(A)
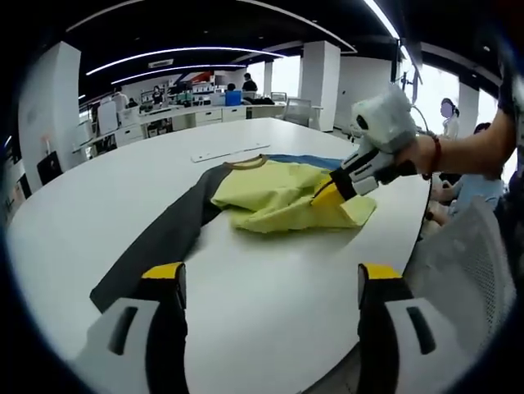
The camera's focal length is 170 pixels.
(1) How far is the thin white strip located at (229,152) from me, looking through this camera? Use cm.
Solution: 56.7
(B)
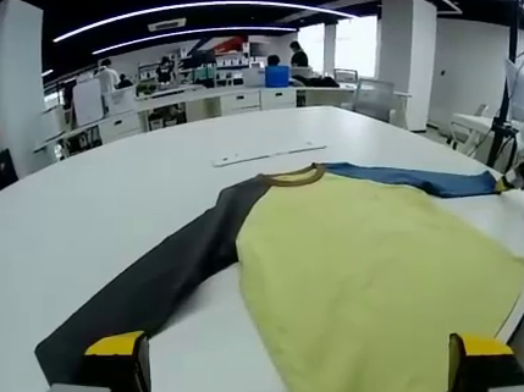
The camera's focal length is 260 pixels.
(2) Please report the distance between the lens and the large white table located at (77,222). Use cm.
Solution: 40.6
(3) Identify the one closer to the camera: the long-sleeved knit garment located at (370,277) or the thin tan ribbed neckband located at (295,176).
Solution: long-sleeved knit garment
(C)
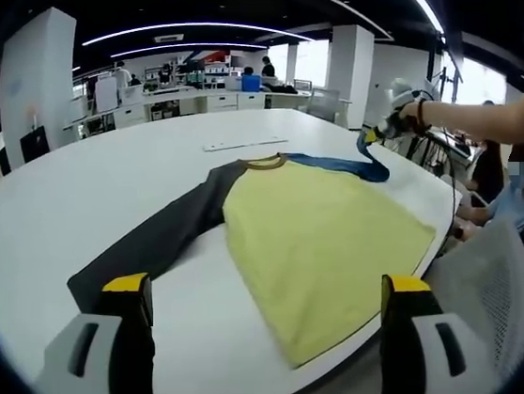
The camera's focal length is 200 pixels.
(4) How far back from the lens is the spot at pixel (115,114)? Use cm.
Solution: 158.8
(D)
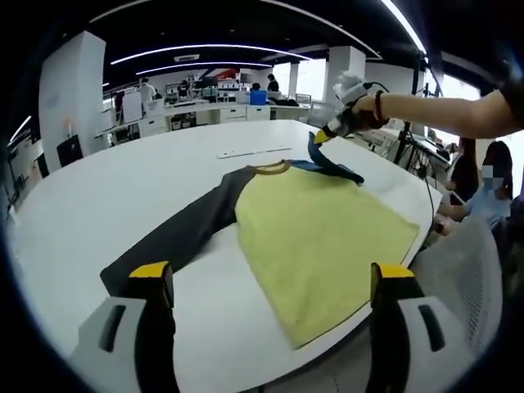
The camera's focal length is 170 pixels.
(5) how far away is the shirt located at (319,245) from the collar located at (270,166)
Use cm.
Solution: 30.0
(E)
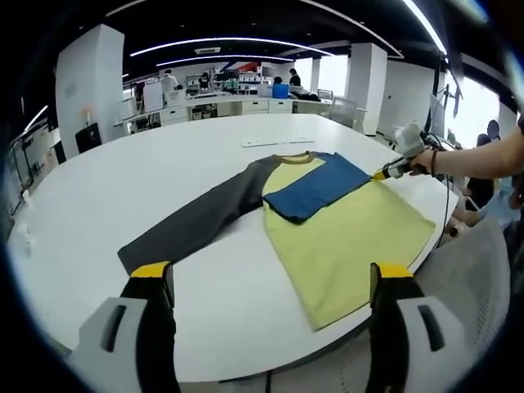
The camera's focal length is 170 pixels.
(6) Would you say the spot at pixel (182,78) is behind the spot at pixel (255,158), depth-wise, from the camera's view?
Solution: yep
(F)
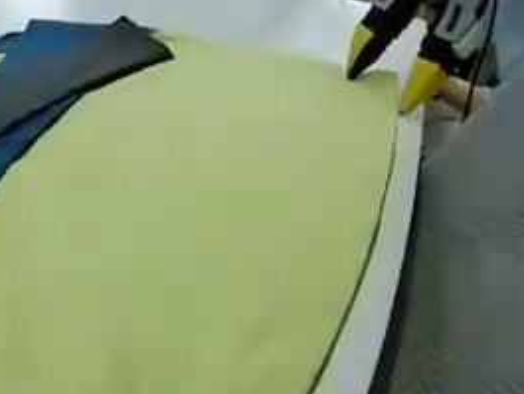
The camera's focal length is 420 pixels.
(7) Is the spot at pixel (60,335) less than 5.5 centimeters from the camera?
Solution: nope
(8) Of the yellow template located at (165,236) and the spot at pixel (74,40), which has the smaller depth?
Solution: yellow template located at (165,236)
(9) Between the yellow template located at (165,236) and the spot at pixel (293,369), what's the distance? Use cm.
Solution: 8.1
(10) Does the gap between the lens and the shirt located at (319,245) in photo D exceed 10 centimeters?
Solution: yep
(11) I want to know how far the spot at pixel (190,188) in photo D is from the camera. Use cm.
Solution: 40.1
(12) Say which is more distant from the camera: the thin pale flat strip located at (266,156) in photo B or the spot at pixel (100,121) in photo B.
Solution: spot at pixel (100,121) in photo B
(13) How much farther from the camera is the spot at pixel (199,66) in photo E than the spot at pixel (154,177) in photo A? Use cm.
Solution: 460.1
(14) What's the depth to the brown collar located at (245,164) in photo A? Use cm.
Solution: 48.0
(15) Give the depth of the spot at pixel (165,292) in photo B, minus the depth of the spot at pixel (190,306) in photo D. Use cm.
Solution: 7.9
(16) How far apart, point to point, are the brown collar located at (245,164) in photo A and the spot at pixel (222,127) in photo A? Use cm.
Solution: 56.5
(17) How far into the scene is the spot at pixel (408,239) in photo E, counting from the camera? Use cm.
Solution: 25.5
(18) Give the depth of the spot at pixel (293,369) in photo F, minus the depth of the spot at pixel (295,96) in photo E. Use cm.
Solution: -243.5
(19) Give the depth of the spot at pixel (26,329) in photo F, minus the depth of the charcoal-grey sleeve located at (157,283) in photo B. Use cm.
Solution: -12.9
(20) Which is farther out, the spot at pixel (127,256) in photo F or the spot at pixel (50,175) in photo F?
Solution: spot at pixel (50,175) in photo F
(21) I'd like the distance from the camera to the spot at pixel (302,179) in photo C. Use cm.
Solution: 43.4
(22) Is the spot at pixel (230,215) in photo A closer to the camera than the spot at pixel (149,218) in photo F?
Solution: nope
